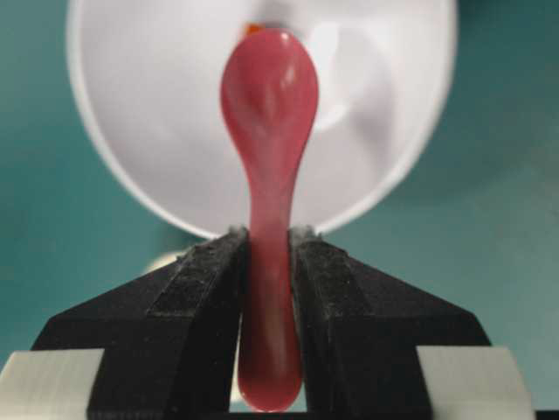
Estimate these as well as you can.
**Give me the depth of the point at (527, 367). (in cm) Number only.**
27.6

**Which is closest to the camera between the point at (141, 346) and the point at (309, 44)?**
point at (141, 346)

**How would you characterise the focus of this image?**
The image is somewhat soft, and the background is noticeably blurred.

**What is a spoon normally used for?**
Eating, stirring or serving food.

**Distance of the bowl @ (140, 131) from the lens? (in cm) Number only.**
25.3

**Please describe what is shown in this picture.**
A black gripper holds a red spoon-like utensil above a white, round, bowl-like container on a teal surface.

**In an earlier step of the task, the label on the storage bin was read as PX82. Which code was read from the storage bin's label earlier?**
PX82

